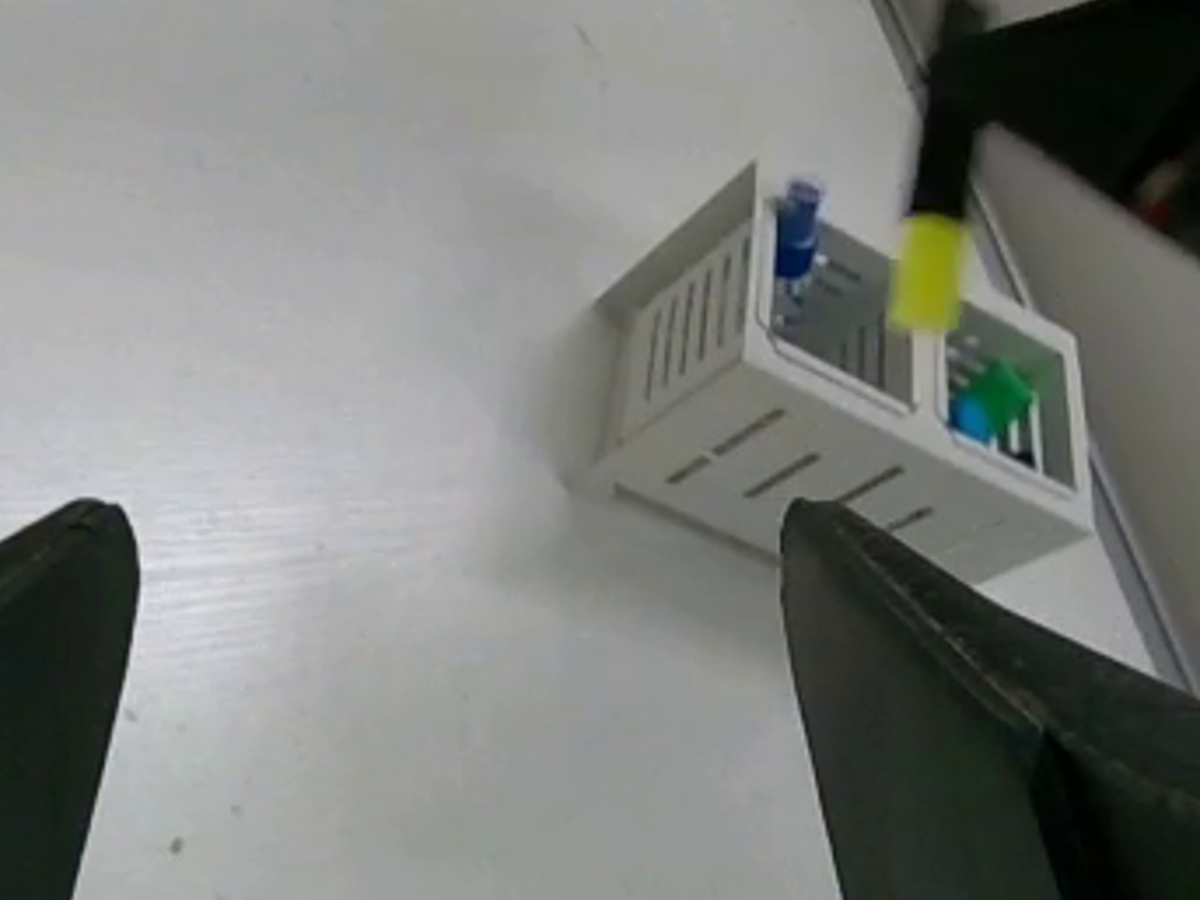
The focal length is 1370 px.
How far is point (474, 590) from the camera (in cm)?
56.7
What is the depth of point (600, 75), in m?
0.744
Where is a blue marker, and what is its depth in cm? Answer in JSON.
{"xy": [799, 239], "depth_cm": 56.4}
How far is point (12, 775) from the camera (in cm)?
11.3
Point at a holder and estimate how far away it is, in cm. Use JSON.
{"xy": [841, 393], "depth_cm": 53.4}
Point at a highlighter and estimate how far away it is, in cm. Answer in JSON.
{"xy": [928, 278], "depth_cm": 40.5}
